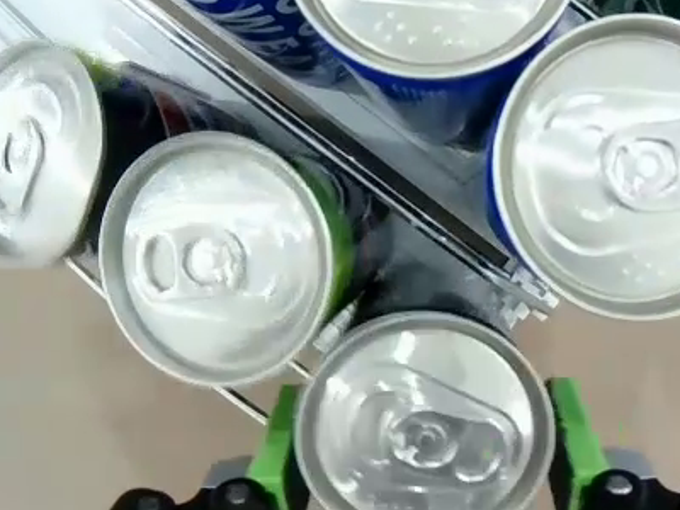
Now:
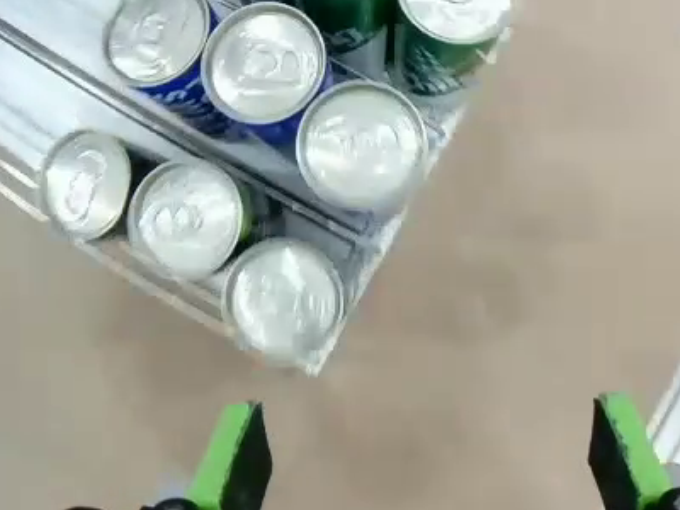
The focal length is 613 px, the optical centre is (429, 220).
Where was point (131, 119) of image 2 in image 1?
[169, 34]
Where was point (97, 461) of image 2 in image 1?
[81, 504]
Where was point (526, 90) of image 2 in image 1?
out of view
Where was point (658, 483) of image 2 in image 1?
on the gripper
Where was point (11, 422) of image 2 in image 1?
out of view
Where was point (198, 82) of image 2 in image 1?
out of view
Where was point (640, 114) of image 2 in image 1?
out of view
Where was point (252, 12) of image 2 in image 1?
out of view
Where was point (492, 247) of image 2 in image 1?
out of view
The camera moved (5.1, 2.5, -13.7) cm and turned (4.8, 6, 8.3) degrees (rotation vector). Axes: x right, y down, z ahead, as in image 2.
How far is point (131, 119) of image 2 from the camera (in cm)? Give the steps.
Match in image 1: (169, 34)
Lens distortion: too large to triangulate
Estimated depth: about 36.7 cm
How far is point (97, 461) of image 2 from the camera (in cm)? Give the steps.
Match in image 1: (81, 504)
Lens distortion: too large to triangulate
Estimated depth: about 36.1 cm
